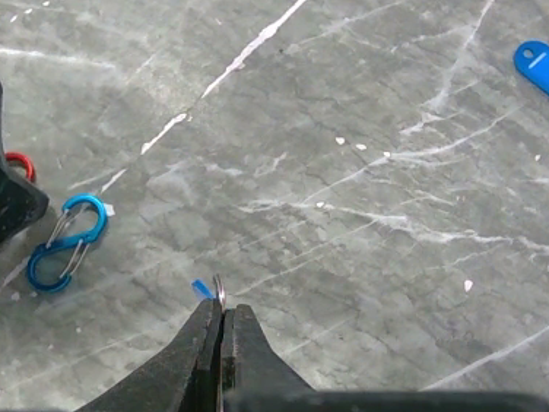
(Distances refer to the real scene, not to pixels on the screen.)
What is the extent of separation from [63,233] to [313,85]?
14.7 centimetres

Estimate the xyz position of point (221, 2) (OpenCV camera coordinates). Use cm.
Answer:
(-2.9, -11.1, 31.9)

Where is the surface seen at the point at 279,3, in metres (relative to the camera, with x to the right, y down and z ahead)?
(0.002, -0.109, 0.319)

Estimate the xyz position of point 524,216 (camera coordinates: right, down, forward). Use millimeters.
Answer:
(121, 6, 282)

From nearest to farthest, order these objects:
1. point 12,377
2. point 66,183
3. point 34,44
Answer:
1. point 12,377
2. point 66,183
3. point 34,44

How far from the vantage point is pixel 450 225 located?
0.281 meters

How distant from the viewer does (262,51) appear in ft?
1.016

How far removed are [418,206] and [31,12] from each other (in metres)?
0.233

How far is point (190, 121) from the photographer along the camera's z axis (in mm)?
297

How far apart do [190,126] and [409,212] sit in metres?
0.118

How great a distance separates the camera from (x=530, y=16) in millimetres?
317

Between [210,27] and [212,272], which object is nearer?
[212,272]

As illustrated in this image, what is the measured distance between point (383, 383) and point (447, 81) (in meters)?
0.157

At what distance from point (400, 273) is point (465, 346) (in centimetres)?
4.4

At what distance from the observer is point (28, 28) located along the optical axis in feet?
1.031

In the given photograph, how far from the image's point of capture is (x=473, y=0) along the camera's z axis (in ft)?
1.049

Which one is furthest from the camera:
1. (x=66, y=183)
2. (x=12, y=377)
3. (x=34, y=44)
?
(x=34, y=44)

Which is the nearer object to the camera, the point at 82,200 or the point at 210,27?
the point at 82,200

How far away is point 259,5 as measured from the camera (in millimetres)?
319

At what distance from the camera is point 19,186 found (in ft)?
0.786

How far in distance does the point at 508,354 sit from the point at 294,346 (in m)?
0.098

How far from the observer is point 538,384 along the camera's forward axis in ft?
0.846

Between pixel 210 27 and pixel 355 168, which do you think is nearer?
pixel 355 168
